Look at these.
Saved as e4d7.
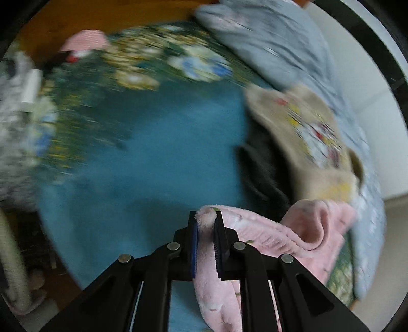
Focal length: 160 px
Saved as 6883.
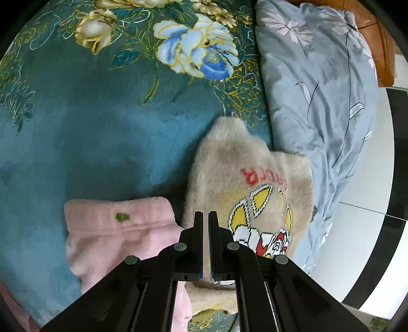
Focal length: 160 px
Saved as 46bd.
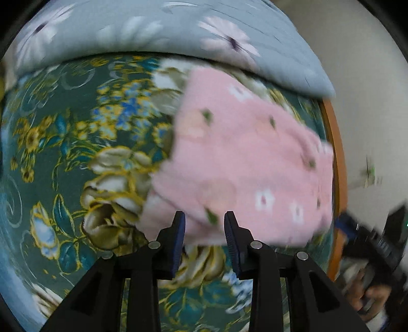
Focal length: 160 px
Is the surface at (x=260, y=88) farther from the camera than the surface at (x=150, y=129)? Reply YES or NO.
YES.
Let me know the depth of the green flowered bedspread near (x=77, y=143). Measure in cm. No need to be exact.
17
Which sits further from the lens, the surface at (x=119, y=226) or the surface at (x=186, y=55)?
surface at (x=186, y=55)
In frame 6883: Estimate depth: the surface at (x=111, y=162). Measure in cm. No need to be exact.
20
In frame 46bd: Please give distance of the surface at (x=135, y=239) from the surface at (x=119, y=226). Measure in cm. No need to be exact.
3
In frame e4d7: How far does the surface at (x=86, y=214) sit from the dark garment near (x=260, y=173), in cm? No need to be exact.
36
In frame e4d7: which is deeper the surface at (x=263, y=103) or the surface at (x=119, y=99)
surface at (x=263, y=103)
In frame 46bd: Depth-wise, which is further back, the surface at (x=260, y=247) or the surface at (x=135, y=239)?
surface at (x=135, y=239)
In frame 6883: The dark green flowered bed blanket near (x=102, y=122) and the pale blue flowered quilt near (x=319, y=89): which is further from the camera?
pale blue flowered quilt
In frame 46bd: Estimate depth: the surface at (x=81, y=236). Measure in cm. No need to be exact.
16
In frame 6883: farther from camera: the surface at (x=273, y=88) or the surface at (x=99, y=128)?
surface at (x=273, y=88)
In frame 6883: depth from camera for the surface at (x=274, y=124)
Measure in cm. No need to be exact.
30
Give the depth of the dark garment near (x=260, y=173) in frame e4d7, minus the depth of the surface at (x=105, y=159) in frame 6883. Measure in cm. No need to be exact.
12
